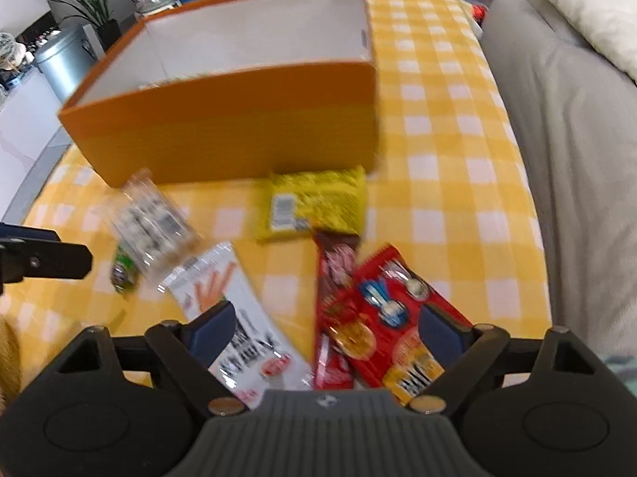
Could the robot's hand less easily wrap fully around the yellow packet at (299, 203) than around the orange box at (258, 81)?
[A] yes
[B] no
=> B
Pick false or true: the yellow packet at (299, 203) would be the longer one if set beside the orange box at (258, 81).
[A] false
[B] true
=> A
